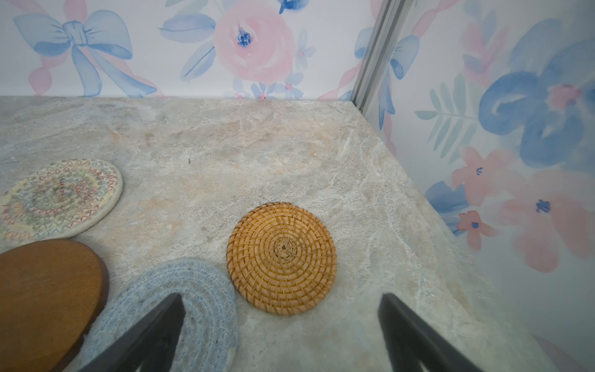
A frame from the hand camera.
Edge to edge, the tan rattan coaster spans 106 mm.
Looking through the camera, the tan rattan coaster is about 202 mm away.
